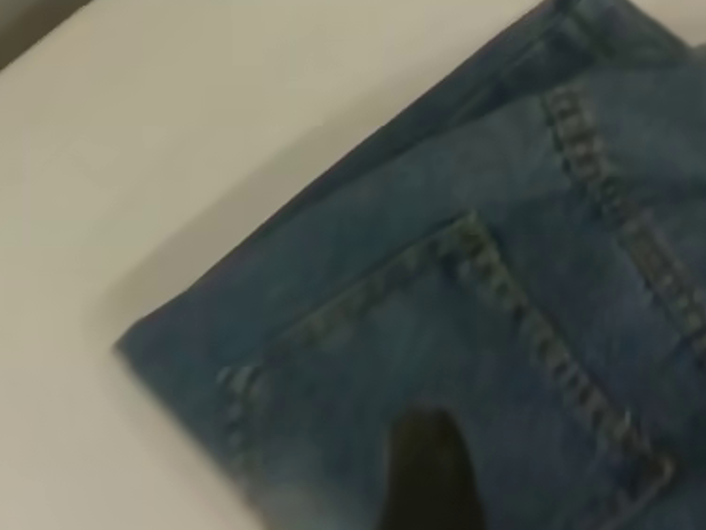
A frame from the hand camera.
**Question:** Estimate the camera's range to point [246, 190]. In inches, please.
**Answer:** Maybe 16.8 inches.

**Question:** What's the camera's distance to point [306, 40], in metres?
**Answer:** It's roughly 0.439 metres from the lens.

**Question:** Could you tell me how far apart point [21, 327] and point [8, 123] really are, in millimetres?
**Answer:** Just about 82 millimetres.

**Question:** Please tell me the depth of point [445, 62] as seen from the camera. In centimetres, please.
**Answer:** Point [445, 62] sits about 43.4 centimetres away.

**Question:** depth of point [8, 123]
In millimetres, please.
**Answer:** Around 441 millimetres.

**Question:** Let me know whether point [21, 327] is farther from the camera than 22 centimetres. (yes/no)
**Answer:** Yes

